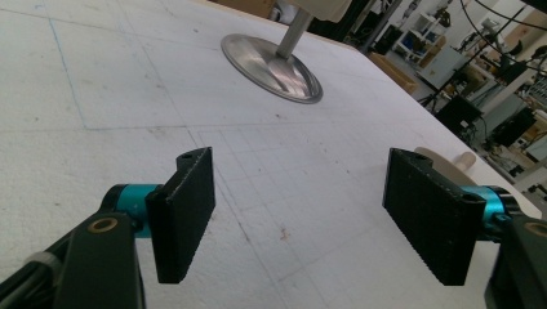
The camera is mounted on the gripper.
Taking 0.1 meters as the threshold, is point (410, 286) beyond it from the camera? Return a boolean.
true
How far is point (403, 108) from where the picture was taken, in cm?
56.0 centimeters
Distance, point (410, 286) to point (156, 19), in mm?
356 millimeters
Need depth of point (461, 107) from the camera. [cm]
279.1 centimeters
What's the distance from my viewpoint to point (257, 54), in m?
0.352 meters
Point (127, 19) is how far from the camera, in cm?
28.2 centimeters
